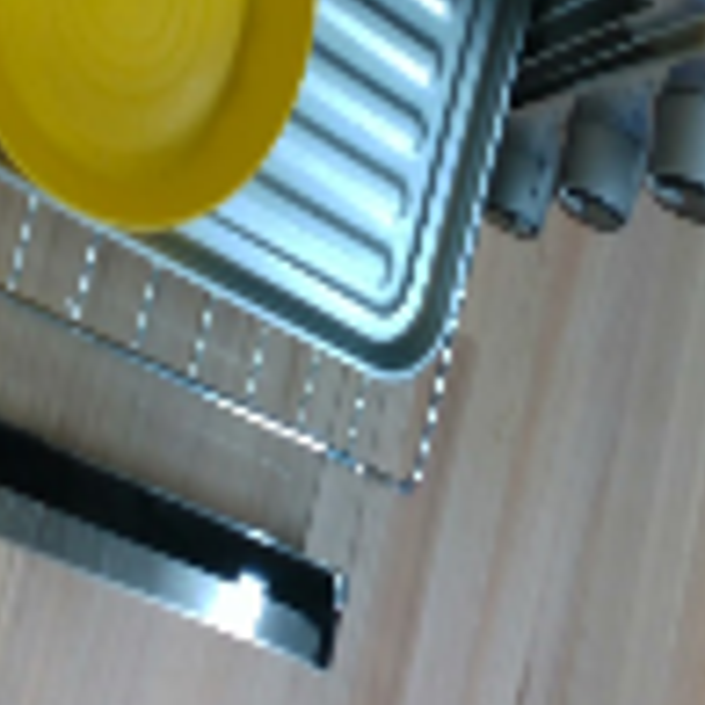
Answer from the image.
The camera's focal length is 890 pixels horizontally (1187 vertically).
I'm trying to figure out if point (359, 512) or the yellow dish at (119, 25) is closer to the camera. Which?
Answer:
The yellow dish at (119, 25)
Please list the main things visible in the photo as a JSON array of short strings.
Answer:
["yellow round dish", "ribbed metal tray", "wire rack", "black and silver bar-shaped object", "grey cylindrical objects", "wood-grain surface"]
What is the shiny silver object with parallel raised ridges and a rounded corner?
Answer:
A ribbed metal tray
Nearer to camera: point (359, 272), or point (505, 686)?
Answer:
Point (359, 272)
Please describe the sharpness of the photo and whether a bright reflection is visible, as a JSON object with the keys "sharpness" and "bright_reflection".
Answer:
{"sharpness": "blurry, with low detail", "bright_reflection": true}
